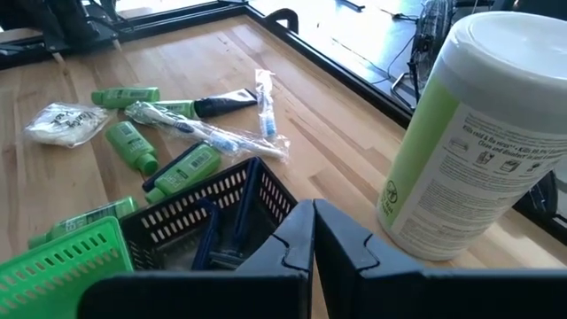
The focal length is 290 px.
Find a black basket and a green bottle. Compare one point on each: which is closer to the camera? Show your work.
Black basket: pixel (162, 229), depth ~ 29.1 cm
Green bottle: pixel (135, 149), depth ~ 36.3 cm
Depths: 29.1 < 36.3
Closer: black basket
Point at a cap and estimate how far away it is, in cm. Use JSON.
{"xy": [146, 162], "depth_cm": 35.2}
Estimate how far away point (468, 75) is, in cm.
17.6
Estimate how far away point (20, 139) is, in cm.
40.4
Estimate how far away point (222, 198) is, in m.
0.315
